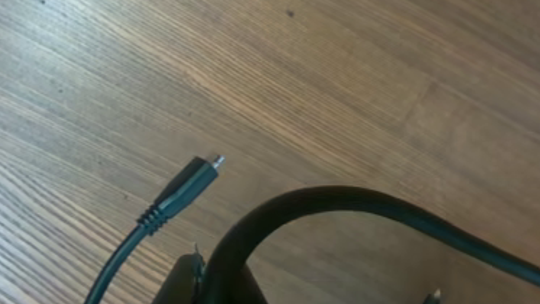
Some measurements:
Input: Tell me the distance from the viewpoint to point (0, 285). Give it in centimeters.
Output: 34 centimeters
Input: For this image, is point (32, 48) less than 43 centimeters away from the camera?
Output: yes
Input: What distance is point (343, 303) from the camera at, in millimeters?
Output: 381 millimeters
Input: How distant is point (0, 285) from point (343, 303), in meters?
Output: 0.26 meters
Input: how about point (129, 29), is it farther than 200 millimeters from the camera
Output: yes
